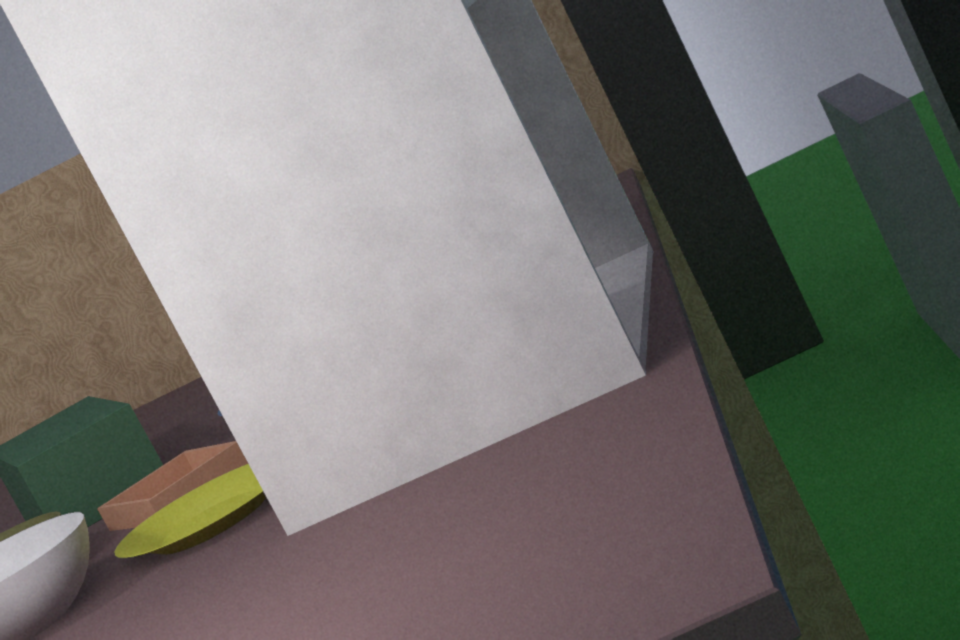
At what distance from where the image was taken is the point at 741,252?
4.002 metres

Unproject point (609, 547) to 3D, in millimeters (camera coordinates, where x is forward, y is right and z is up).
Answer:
(1116, 75, -133)

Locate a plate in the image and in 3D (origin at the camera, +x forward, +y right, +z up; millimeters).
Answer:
[196, 515], at (1717, -254, -175)

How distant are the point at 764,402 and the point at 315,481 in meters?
2.454

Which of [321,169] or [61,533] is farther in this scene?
[61,533]

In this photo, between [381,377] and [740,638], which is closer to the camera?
[740,638]

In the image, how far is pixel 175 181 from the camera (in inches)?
56.86

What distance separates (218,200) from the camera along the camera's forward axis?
56.87 inches

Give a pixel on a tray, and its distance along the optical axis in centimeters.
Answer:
(139,511), 179.3 centimeters

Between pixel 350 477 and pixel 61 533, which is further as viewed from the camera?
pixel 61 533

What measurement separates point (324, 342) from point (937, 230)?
6.865 feet

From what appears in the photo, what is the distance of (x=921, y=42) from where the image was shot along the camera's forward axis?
3.946m

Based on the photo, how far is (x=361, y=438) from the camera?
1.479 m

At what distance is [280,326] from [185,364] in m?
1.093

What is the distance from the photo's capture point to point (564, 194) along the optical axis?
6.102 feet

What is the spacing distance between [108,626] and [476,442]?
0.327 metres

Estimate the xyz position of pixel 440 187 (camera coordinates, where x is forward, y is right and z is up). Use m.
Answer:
(1.425, -0.029, 0.099)

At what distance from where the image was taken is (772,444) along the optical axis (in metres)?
2.527

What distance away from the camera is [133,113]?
4.707 feet
